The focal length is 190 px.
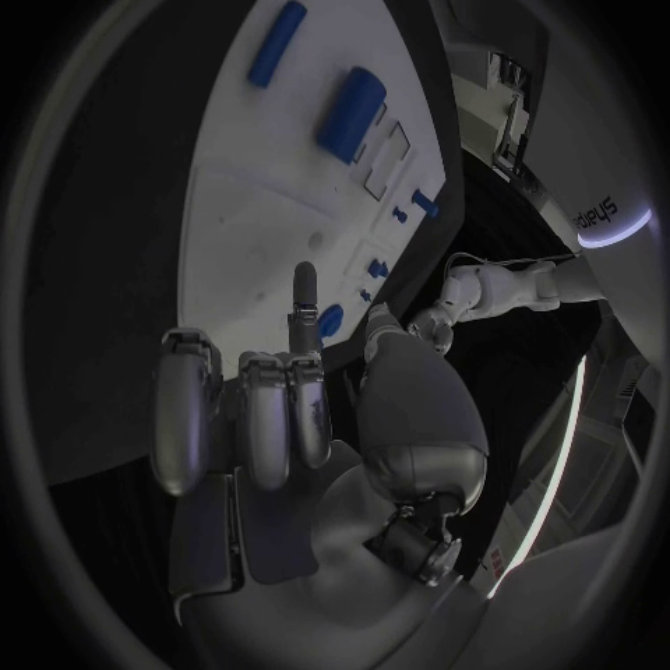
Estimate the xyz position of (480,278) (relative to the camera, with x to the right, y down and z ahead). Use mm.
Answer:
(403, -119, 399)

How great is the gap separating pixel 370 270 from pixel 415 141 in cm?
16.9

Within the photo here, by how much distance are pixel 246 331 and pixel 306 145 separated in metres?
0.167

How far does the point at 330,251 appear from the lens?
22.1 cm

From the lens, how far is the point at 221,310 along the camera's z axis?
0.168 m

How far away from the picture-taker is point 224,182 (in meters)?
0.106

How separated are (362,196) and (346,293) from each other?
0.141 metres

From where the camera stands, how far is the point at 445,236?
0.475 meters

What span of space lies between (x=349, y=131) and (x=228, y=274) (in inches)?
5.27

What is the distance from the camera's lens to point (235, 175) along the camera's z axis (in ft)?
0.355

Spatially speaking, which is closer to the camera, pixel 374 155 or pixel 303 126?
pixel 303 126

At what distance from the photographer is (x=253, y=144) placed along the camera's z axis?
0.102 meters

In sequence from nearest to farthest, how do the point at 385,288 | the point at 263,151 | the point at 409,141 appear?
1. the point at 263,151
2. the point at 409,141
3. the point at 385,288

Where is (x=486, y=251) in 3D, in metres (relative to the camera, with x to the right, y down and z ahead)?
(0.961, -0.404, 0.876)

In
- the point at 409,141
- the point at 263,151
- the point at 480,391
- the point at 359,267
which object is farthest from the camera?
the point at 480,391

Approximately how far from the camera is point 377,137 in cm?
14.1

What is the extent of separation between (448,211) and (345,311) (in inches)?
13.38

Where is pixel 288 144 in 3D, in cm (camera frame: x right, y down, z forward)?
(-3.2, -11.9, 11.7)

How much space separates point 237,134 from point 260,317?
0.502 ft

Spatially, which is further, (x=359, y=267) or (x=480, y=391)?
(x=480, y=391)

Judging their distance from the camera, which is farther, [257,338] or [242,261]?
[257,338]

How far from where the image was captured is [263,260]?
168mm

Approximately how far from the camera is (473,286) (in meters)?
0.399
